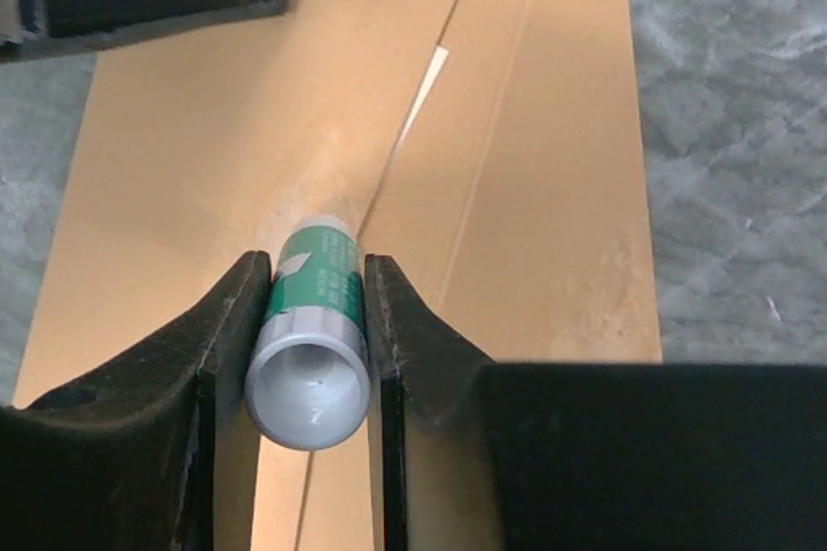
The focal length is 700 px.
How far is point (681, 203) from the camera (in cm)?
18.7
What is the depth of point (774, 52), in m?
0.182
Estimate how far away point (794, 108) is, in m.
0.183
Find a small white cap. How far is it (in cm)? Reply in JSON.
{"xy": [309, 370], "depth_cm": 11.4}
